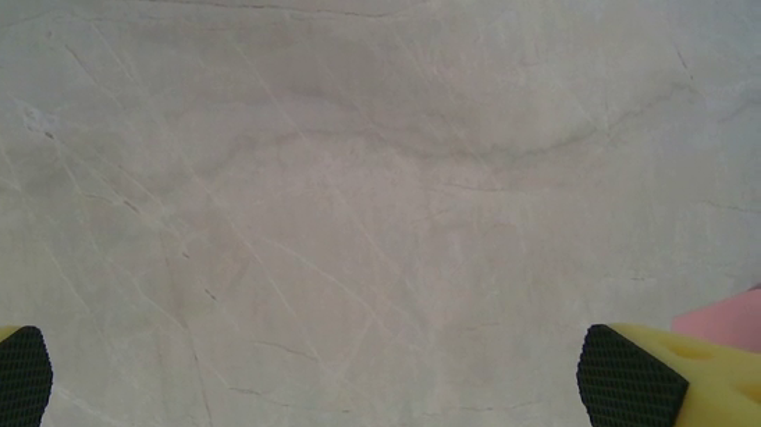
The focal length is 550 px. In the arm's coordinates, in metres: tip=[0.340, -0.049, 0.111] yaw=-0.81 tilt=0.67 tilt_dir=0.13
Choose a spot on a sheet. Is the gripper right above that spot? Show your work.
Sheet: pixel (725, 315)
Where the gripper would land: (190, 274)
Gap right in the picture ≈ 0.284 m
Gap up in the picture ≈ -0.044 m
Picture right, in the arm's axes = (cos(yaw), sin(yaw)) = (cos(-0.81), sin(-0.81)) = (0.689, -0.724)
Picture up, in the arm's axes = (-sin(yaw), cos(yaw)) = (0.724, 0.689)
Move = gap right * picture right + gap up * picture up = 0.284 * (0.689, -0.724) + (-0.044) * (0.724, 0.689) = (0.164, -0.236) m
New position = tip + move = (0.340, -0.049) + (0.164, -0.236) = (0.504, -0.285) m
Distance to move = sqrt(0.164^2 + (-0.236)^2) = 0.287 m
Lined up (within 0.02 m)? 0.287 >= 0.02, so no
